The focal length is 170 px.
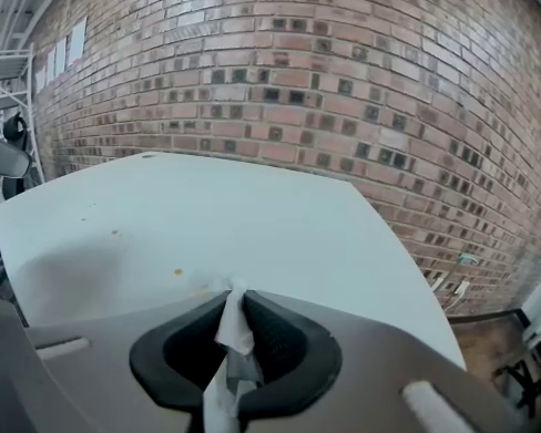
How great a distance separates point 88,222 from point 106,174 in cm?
25.1

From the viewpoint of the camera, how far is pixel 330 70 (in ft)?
1.314

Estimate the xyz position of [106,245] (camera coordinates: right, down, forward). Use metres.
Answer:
(-0.177, 0.035, 0.130)

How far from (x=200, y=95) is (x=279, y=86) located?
279mm

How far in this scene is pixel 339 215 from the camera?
297mm

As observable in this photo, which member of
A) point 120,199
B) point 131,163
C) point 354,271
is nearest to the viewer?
point 354,271

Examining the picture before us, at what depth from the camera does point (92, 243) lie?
12.4cm

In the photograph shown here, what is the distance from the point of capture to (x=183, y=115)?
1.668 ft

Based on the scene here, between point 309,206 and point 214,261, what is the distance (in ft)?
0.682

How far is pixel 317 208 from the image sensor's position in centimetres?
30.5

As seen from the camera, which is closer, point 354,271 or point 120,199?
point 354,271

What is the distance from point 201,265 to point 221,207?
0.120 m

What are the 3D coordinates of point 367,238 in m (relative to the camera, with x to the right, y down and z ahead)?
(0.147, 0.034, 0.242)

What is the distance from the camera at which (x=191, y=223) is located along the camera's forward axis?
0.199 meters

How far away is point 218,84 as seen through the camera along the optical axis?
0.450 metres

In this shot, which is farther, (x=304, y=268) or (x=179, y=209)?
(x=179, y=209)

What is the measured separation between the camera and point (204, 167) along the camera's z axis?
435mm

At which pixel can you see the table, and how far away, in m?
(216, 219), 0.217 m

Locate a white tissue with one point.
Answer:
[234, 331]
